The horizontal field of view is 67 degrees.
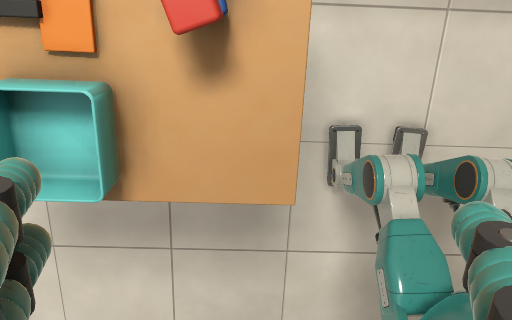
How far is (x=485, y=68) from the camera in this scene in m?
1.135

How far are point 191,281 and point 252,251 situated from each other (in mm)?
250

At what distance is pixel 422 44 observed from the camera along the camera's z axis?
3.634 ft

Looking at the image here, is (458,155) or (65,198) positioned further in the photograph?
(458,155)

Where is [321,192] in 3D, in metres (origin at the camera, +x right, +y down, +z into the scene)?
(0.215, 0.107, 1.262)

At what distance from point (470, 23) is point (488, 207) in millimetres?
1179

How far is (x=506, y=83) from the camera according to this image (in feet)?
3.777

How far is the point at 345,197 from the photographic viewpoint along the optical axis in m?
1.270

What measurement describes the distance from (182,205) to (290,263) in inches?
16.99

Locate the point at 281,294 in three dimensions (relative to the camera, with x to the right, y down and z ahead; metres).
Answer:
(0.093, 0.490, 1.398)

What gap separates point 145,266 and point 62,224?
0.310m

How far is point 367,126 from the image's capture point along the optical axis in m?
1.188

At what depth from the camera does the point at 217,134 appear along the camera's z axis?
0.410 meters

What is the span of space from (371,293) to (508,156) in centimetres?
65.6

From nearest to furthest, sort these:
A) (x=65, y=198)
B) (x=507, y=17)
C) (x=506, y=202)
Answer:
(x=65, y=198) < (x=506, y=202) < (x=507, y=17)

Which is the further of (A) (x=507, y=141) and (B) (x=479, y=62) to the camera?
(A) (x=507, y=141)

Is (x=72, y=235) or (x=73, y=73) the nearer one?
(x=73, y=73)

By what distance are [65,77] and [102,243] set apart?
104.9 cm

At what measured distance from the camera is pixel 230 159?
1.377 ft

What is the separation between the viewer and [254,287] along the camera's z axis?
4.544ft

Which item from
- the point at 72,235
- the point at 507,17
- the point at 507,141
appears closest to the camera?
the point at 507,17

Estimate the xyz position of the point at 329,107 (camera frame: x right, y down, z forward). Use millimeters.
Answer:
(223, -159, 1165)

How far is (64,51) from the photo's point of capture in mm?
370
